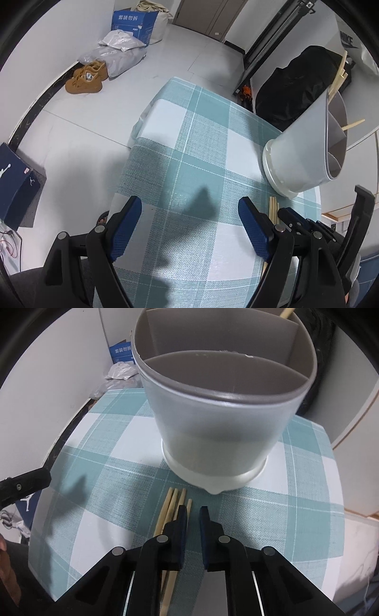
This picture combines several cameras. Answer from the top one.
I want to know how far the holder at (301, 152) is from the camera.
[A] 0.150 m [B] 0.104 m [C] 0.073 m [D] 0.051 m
[A]
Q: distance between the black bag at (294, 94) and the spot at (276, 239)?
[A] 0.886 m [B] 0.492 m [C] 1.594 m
[B]
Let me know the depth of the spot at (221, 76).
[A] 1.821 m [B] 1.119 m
[B]
